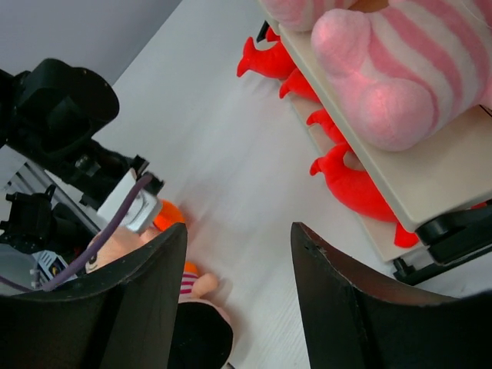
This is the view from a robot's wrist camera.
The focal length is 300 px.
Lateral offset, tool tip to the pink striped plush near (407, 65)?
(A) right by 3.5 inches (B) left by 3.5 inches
A

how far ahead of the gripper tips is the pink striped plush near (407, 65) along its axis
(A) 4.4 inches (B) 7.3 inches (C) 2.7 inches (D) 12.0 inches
C

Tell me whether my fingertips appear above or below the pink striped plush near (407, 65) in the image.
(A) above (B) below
B

